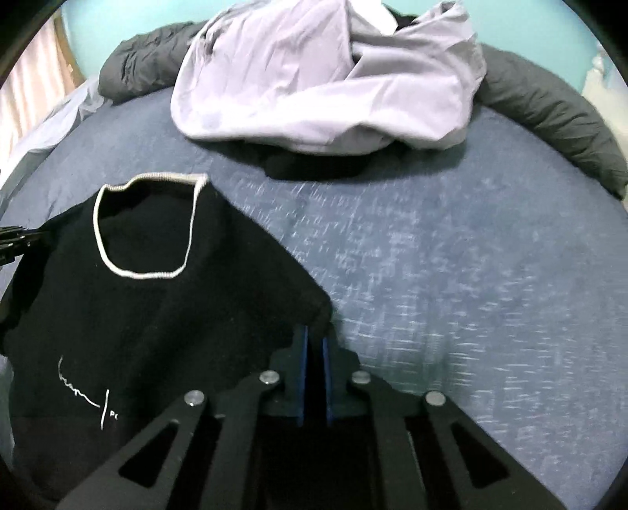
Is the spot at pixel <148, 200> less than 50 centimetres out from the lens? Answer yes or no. Yes.
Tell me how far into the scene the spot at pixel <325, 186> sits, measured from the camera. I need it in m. Roughly 0.208 metres.
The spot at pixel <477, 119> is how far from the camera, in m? Roughly 0.316 metres.
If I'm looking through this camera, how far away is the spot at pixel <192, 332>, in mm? Roughly 128 millimetres.
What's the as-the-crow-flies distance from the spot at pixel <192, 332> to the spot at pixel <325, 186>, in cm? Roughly 16.1 centimetres.
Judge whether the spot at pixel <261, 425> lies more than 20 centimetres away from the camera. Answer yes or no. No.
